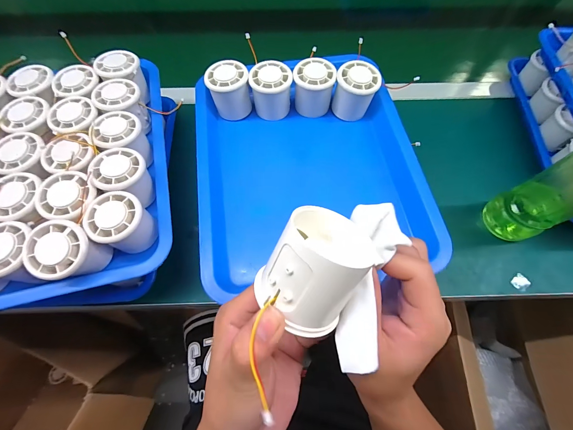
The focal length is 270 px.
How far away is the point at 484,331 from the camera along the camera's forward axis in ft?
2.839

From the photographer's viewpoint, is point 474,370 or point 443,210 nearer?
point 443,210

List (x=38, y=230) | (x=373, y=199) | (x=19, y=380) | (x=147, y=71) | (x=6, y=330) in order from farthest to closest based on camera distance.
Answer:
1. (x=19, y=380)
2. (x=6, y=330)
3. (x=147, y=71)
4. (x=373, y=199)
5. (x=38, y=230)

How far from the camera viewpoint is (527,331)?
742 millimetres

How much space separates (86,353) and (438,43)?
1.347m

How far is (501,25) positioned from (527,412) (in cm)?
113.9

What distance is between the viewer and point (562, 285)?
363 mm

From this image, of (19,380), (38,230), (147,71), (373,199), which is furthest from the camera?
(19,380)

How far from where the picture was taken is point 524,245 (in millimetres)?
373

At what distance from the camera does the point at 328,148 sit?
386 mm

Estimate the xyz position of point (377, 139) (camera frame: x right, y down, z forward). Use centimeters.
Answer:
(12.5, -10.4, 37.3)

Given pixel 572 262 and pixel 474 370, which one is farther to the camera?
pixel 474 370

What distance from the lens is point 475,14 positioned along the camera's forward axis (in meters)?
0.811

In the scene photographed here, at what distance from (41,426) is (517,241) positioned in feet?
4.779

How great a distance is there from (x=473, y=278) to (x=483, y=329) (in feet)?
2.255

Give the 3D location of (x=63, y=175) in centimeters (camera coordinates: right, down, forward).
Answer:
(-24.3, -4.4, 29.6)

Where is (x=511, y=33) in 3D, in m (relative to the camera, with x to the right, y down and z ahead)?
(0.690, -0.557, 0.828)

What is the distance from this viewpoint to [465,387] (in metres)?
0.580

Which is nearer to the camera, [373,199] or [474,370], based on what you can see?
[373,199]

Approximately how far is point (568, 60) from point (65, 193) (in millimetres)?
697

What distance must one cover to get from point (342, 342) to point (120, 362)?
728 millimetres

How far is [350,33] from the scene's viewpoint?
90.7cm

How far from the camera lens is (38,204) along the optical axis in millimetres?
281
